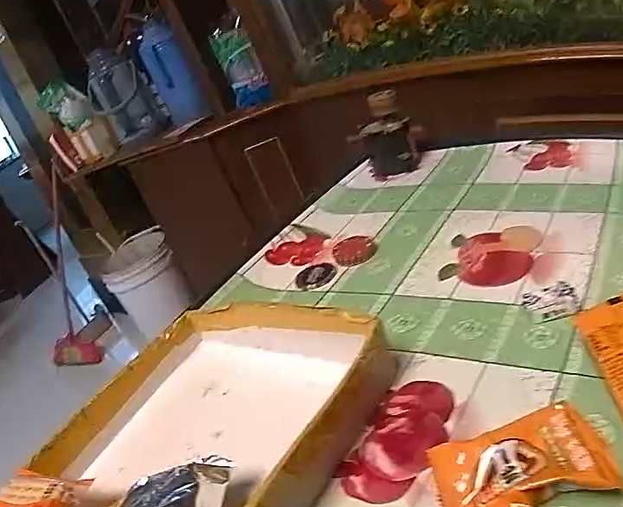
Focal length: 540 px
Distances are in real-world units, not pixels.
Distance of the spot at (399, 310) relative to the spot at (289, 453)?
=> I get 6.7 inches.
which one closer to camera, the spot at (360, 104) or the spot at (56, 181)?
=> The spot at (360, 104) is nearer.
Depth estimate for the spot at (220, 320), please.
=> Somewhere near 15.6 inches.
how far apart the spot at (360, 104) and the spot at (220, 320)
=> It comes to 42.7 inches.
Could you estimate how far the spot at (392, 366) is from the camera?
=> Its depth is about 12.2 inches.
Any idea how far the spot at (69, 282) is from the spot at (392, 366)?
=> approx 106.3 inches
